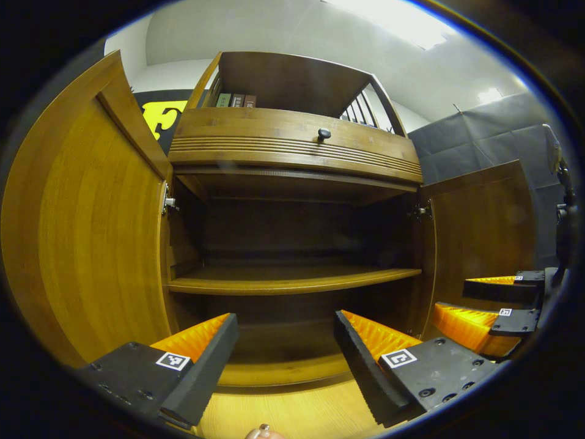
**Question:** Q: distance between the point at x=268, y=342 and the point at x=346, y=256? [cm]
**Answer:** 44.5 centimeters

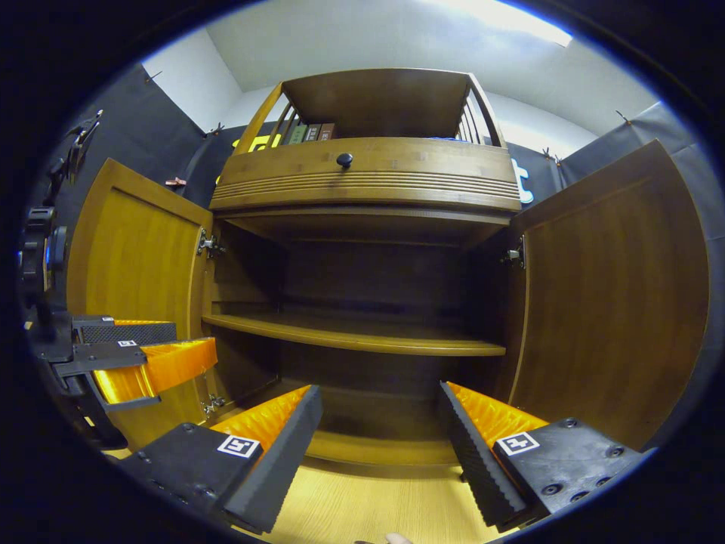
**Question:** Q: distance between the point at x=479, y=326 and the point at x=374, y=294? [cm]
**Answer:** 29.9 centimeters

